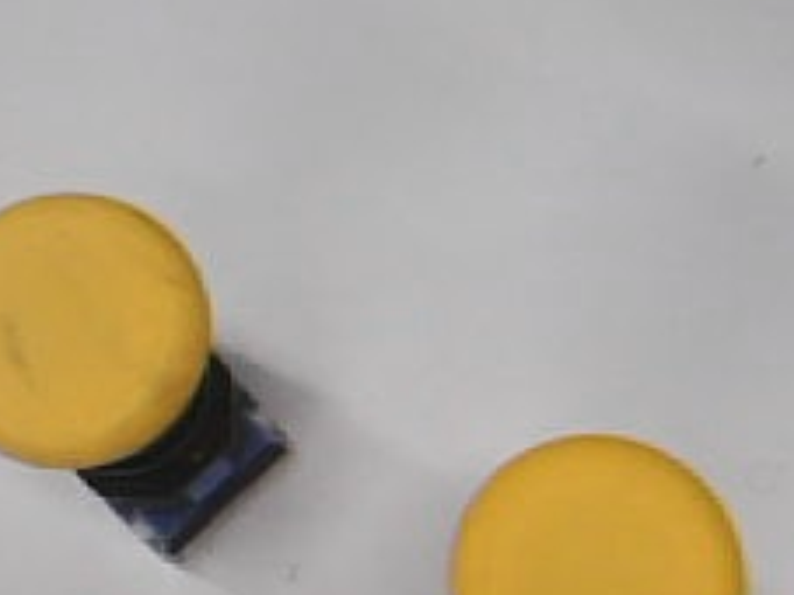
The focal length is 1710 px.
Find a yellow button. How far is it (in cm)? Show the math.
Location: (68, 323)
Edge pixels: (69, 197), (69, 467)
Span in pixels = 467 - 197 = 270 px
Physical span ~ 3.7 cm
Distance = focal length * physical span / span in pixels = 1710 * 3.7 / 270 = 23.4 cm
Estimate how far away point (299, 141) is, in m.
0.31
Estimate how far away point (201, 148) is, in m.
0.31
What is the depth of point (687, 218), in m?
0.31
